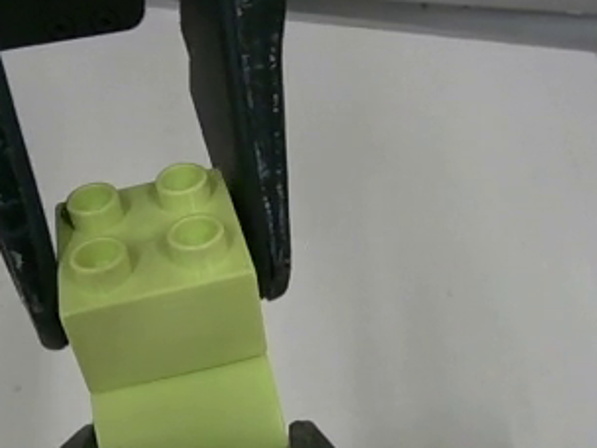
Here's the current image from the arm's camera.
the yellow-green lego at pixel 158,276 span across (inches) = 1.2
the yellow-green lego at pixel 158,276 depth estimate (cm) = 12.4
